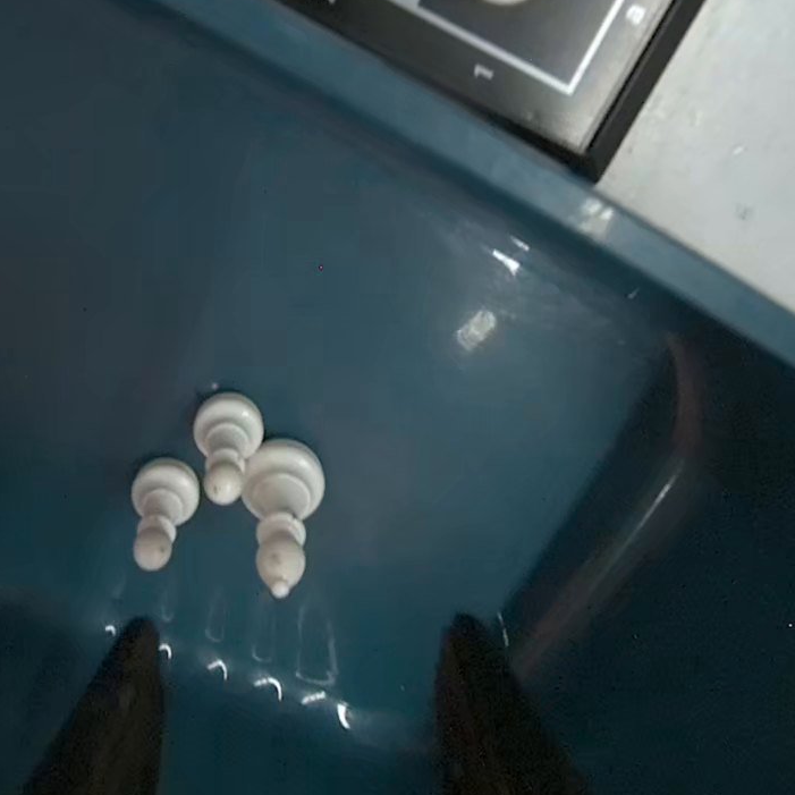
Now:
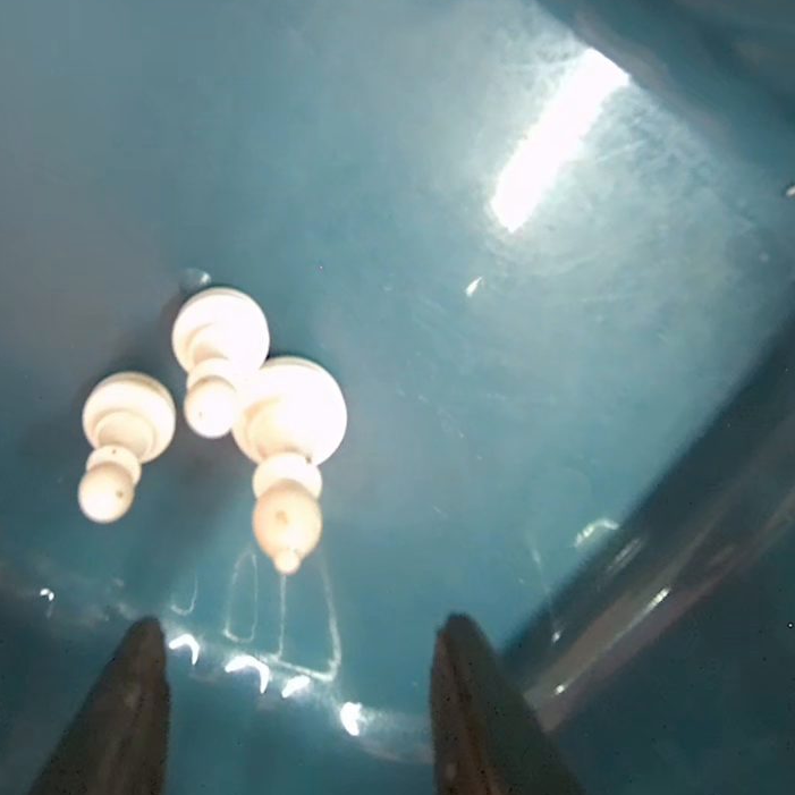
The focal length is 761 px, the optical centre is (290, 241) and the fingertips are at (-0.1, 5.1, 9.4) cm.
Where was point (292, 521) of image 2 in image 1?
[283, 561]
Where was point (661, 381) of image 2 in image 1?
[563, 442]
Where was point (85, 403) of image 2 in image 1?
[132, 483]
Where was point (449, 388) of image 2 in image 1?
[404, 457]
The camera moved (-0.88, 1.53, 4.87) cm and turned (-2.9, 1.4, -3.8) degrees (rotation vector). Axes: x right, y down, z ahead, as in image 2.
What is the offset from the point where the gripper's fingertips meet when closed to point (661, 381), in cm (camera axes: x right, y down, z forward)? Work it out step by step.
Same point in image 1: (563, 442)
Lens distortion: small
Without the rotation = (563, 442) rotated by (2.9, -1.4, 3.8) degrees = (527, 416)
Parallax in x = 527 − 661 = -134 px
Pixels from centre = 527 − 290 = 237 px
Depth = (focal length × move right − pixels from centre × move ahead) ÷ parallax = (761 × (-0.88) − 237 × 4.87) ÷ (-134) = (-669.68 − 1154.19) ÷ (-134) = -1823.87 ÷ (-134) = 13.6 cm
Right of the camera ≈ 6.6 cm
Down from the camera ≈ 2.3 cm
From the fingertips = (right, down, depth) − fingertips = (6.6, 2.3, 13.6) − (-0.1, 5.1, 9.4) = (6.7, -2.8, 4.2) cm
Between the fingers? no
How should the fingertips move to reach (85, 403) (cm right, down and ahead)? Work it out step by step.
Same point in image 1: (132, 483)
Lens distortion: small, but non-square pixels can throw off triangulation
Estimated depth ≈ 13.6 cm
Right of the camera ≈ -3.7 cm
Down from the camera ≈ 2.7 cm
From the fingertips = (right, down, depth) − fingertips = (-3.7, 2.7, 13.6) − (-0.1, 5.1, 9.4) = (-3.6, -2.4, 4.2) cm
Between the fingers? no
